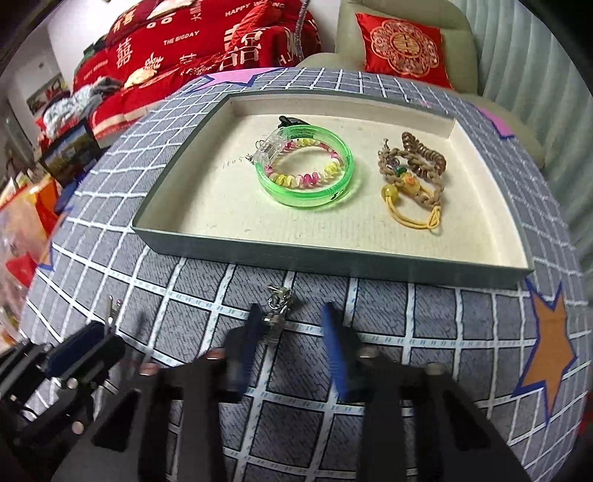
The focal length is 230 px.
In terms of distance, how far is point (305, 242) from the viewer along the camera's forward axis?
15.1 centimetres

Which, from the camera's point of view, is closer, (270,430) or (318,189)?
(270,430)

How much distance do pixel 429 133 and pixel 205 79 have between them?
482 millimetres

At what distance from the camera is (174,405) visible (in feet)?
0.338

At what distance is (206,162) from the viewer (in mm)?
201

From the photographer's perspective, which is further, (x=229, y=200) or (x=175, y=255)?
(x=229, y=200)

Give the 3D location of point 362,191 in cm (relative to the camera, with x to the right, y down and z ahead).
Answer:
(5.7, -4.9, 16.9)

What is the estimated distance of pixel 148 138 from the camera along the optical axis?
0.261 meters

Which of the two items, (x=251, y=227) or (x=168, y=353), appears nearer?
(x=168, y=353)

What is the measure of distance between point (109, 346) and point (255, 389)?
9.2cm

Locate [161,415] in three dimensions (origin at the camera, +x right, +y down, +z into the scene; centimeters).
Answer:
(-4.3, 5.4, 5.3)

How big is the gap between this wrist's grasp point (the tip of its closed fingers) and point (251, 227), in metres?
0.068

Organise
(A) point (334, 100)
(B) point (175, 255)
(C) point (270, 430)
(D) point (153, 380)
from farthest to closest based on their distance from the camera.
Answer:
(A) point (334, 100) → (B) point (175, 255) → (C) point (270, 430) → (D) point (153, 380)

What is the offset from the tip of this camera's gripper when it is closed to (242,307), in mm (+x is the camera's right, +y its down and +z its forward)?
(-30, -4, 4)

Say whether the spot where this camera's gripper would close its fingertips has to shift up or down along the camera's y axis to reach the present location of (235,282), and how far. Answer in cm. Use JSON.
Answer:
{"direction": "up", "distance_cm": 1.8}

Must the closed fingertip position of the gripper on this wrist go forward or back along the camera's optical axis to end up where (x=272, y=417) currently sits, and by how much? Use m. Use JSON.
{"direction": "back", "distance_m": 0.028}

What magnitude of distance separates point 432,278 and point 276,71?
48.3 centimetres

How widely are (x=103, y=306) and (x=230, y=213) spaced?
135mm

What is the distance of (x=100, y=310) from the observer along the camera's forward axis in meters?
0.135

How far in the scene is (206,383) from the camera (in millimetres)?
63

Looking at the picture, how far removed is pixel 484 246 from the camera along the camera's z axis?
0.140 metres

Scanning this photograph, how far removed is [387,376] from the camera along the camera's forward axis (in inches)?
2.54

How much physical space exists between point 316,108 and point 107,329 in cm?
29.6

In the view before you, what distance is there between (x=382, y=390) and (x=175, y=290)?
0.137 m

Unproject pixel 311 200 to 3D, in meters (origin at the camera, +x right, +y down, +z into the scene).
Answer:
(0.015, -0.037, 0.157)

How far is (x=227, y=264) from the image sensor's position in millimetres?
149

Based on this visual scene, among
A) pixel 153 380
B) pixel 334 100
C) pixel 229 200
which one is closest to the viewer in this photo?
pixel 153 380
